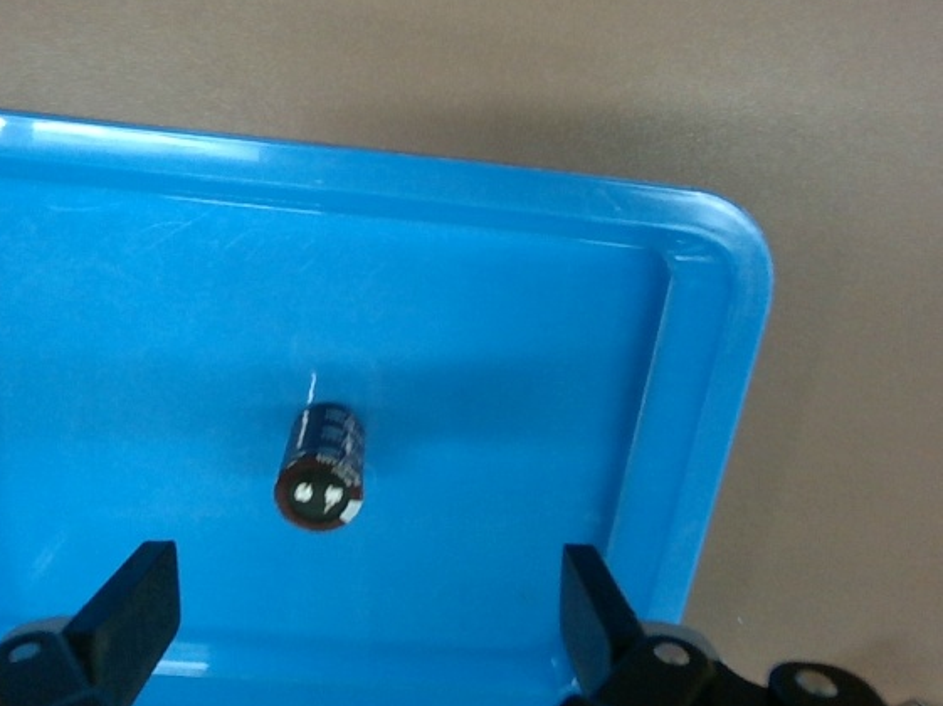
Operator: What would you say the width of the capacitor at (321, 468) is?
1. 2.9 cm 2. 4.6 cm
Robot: 1.
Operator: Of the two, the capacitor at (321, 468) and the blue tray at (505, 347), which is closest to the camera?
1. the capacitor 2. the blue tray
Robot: 1.
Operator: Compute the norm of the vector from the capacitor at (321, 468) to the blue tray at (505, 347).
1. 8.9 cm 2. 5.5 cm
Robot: 1.
